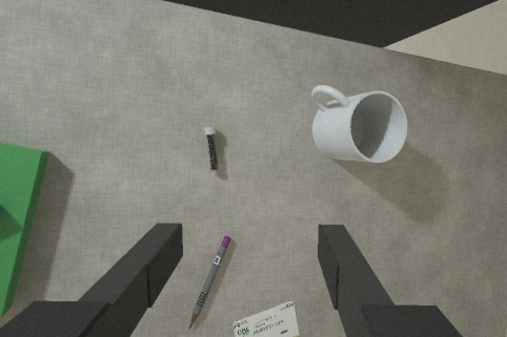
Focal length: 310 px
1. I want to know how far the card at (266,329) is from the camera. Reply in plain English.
It's roughly 417 mm from the lens.
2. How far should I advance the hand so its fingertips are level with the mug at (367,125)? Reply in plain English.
The mug at (367,125): 297 mm.
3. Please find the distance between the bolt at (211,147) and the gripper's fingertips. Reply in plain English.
Distance is 229 mm.
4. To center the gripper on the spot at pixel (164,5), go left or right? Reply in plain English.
For the spot at pixel (164,5), it's left.
